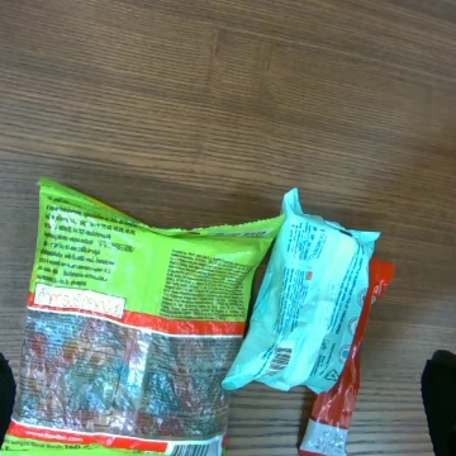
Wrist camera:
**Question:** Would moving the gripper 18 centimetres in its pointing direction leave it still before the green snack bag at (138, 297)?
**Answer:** no

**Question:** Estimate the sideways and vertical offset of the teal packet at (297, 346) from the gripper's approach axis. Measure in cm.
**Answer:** The in-plane displacement from the gripper axis to the teal packet at (297, 346) amounts to 4.6 centimetres to the right and 10.0 centimetres down.

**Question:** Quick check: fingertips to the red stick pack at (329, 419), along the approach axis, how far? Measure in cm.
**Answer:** 12.5 centimetres.

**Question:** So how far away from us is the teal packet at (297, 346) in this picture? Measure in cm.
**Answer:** 24.8 centimetres.

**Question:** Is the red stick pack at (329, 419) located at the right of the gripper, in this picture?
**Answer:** yes

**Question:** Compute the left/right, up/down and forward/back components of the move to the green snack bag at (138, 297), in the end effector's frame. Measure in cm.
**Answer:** In the end effector's own frame, reaching the green snack bag at (138, 297) takes a move of 4.5 centimetres to the left, 6.3 centimetres down and 11.9 centimetres forward.

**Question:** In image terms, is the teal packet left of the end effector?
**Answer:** no

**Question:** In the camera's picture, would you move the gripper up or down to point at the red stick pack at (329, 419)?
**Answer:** Should be down.

